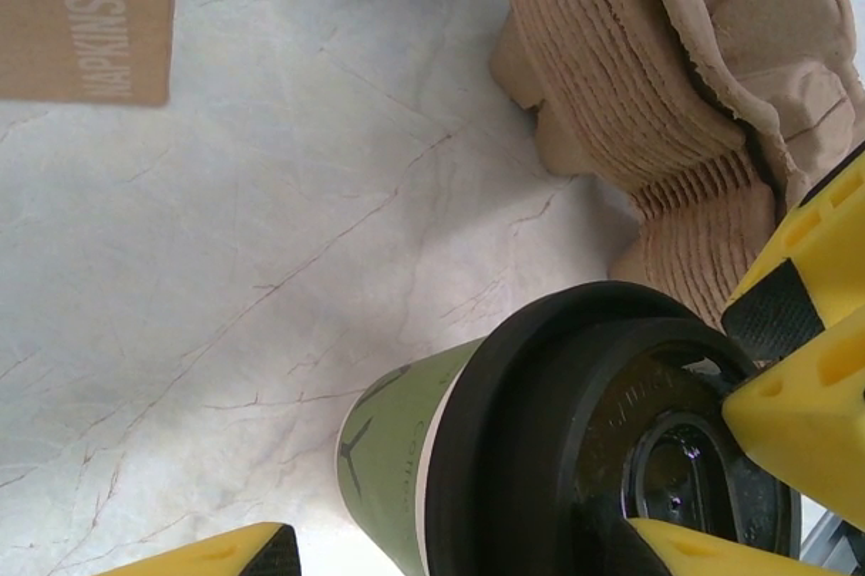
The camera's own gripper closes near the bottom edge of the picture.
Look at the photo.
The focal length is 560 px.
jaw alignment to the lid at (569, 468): right by 1.8 cm, up by 1.7 cm
